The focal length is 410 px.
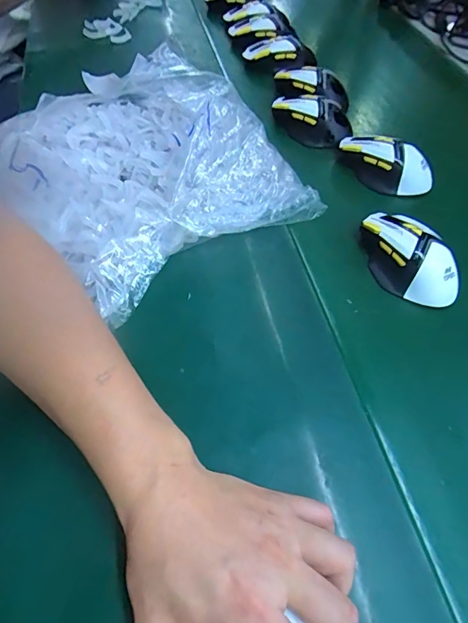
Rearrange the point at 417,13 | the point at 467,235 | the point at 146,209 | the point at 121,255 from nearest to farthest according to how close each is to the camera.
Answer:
the point at 121,255, the point at 146,209, the point at 467,235, the point at 417,13

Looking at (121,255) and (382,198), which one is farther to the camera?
(382,198)

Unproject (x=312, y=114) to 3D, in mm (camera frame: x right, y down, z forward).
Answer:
(102, -258, 535)

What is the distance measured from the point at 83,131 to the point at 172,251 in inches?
8.47

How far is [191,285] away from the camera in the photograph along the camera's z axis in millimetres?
399

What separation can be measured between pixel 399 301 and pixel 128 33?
0.659 m

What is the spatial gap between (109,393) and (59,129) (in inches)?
14.82

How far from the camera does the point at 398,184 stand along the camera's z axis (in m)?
0.486

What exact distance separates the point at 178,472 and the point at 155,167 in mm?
351

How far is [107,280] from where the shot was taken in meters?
0.377

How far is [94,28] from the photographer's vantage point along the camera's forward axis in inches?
28.23

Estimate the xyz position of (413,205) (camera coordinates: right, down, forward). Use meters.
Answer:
(0.218, -0.129, 0.496)

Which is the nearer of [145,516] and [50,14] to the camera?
[145,516]

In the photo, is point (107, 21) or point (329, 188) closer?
point (329, 188)

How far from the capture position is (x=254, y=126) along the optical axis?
507 millimetres

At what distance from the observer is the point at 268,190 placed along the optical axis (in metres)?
0.440

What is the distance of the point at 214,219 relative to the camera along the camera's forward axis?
412mm

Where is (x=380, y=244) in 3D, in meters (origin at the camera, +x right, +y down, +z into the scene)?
(0.147, -0.068, 0.409)

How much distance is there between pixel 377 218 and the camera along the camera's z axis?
435 millimetres

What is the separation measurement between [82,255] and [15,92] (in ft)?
2.039

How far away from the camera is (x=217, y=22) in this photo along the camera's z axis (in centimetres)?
76.3

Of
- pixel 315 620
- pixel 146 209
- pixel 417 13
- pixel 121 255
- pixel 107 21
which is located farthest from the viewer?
pixel 417 13

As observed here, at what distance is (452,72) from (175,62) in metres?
0.477
